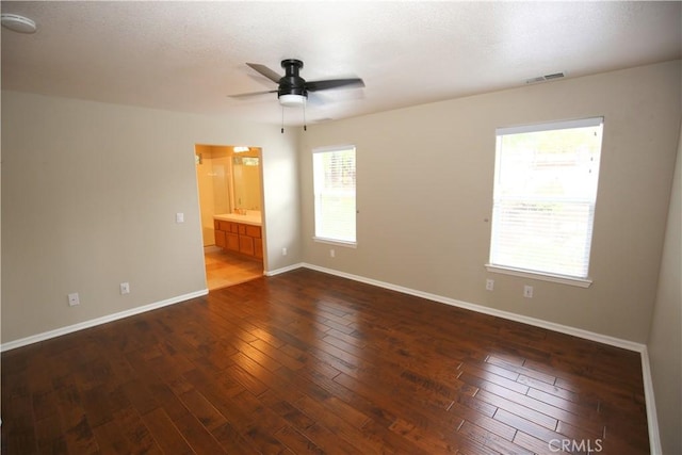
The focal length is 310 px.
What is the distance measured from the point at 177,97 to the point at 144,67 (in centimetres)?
89

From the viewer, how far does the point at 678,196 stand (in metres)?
2.15

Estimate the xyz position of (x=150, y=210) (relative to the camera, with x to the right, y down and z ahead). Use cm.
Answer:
(-237, -21, 385)

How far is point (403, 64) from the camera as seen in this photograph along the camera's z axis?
2420 mm

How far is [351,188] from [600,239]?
10.1 ft

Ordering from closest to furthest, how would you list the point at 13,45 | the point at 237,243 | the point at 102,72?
the point at 13,45
the point at 102,72
the point at 237,243

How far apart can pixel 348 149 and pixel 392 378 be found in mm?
3318

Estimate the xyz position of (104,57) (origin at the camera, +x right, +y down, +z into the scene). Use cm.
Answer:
(-166, -120, 217)

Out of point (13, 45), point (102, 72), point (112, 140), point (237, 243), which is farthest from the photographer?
point (237, 243)

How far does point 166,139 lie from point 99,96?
82 centimetres

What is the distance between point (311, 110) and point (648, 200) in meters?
3.50

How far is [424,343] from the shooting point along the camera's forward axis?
2982mm

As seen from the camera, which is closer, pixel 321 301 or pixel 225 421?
pixel 225 421

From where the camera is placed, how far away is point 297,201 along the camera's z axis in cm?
557

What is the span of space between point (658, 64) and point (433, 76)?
5.75ft

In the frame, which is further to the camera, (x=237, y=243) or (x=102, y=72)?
(x=237, y=243)

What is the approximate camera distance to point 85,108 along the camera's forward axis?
10.8 feet

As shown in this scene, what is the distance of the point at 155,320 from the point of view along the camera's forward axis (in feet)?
11.9

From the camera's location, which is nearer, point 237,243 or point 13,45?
point 13,45

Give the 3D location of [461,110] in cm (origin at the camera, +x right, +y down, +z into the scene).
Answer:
(138, -134, 352)

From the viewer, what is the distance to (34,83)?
8.83 ft

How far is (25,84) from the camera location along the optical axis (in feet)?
8.89

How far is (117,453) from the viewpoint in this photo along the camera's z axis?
6.02 ft
